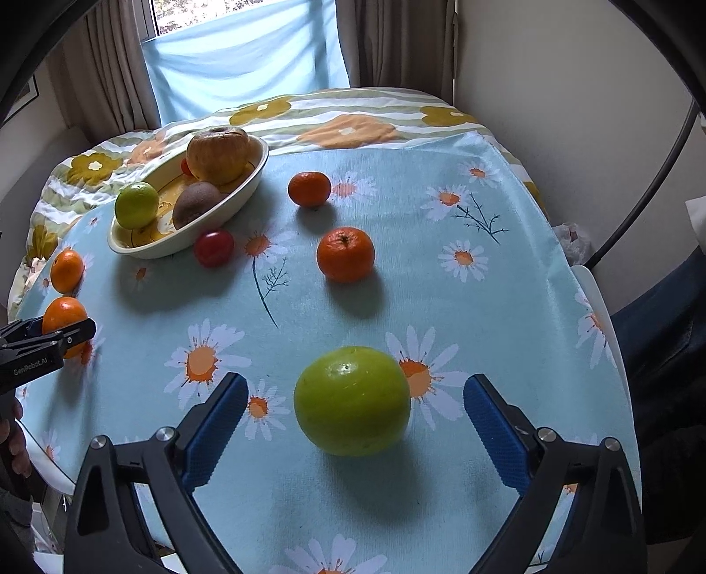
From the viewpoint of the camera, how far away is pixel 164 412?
5.39 inches

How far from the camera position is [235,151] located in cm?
21.6

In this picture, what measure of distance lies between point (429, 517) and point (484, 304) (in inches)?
5.39

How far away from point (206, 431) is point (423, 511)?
11.3cm

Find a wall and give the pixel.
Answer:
[573, 88]

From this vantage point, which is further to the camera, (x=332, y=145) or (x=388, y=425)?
(x=332, y=145)

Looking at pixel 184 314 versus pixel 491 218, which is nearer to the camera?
pixel 184 314

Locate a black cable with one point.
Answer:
[661,177]

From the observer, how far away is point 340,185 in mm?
244

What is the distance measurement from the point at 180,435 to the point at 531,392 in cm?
17.7

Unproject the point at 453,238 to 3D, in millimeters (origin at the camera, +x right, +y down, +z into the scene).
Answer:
(79, -50, 201)

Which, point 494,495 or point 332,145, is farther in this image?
point 332,145

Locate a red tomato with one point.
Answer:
(214,248)

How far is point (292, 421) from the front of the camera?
0.136 metres

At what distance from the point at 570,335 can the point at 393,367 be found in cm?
13.6

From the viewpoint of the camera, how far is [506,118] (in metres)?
0.710

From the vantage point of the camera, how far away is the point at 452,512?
10.4 cm

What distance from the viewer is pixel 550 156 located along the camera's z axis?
57.0 centimetres

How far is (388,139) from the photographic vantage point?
63.6 cm

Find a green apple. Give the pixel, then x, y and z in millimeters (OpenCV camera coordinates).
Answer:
(351, 400), at (-1, 36, 96)

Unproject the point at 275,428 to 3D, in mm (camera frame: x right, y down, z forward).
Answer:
(-43, 70, 135)
